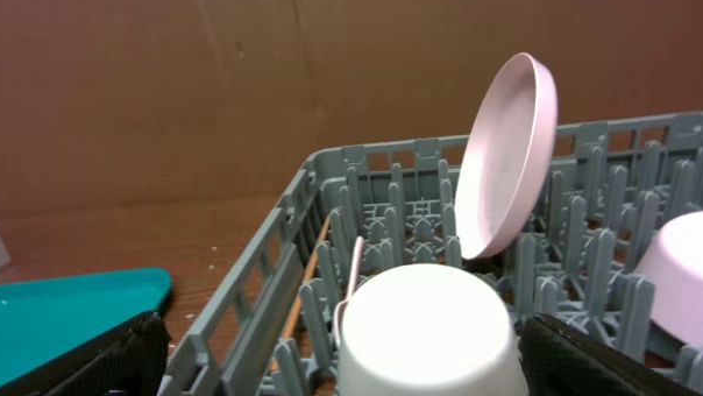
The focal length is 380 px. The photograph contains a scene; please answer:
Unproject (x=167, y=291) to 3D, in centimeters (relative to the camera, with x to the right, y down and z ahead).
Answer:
(-21.2, 10.7, 42.8)

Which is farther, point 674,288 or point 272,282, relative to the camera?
point 272,282

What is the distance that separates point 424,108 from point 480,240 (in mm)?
297

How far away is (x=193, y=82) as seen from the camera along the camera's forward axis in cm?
60.1

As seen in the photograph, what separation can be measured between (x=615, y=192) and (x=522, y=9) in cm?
27.5

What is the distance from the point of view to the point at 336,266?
0.40 metres

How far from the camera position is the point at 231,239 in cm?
54.1

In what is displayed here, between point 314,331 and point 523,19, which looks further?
point 523,19

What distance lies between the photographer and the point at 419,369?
0.620 ft

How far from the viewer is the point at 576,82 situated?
0.54 meters

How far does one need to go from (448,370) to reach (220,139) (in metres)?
0.56

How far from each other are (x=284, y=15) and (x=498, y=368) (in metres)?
0.53

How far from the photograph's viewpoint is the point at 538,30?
0.52 metres

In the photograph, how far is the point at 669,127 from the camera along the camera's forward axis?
0.43 m

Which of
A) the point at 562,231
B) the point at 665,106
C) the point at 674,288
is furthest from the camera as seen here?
the point at 665,106

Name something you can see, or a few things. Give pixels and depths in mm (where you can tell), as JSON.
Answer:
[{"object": "thin wooden stick", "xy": [310, 271]}, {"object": "pale thin handle", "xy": [353, 275], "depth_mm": 356}]

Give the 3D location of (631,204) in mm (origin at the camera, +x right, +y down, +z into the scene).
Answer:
(336, 8, 457)

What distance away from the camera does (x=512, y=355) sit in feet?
0.65
